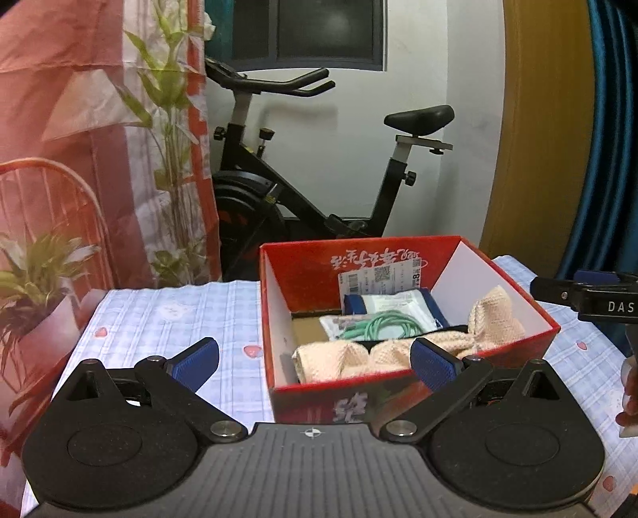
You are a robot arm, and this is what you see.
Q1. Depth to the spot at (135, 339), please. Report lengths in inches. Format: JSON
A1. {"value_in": 15.4}

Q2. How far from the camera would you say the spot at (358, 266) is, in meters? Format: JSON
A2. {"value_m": 0.416}

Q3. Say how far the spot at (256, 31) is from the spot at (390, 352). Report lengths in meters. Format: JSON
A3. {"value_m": 1.502}

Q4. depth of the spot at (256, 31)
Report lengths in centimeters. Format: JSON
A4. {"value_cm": 107.5}

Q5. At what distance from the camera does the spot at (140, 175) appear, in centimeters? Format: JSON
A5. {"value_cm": 57.9}

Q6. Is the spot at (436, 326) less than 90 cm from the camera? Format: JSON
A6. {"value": true}

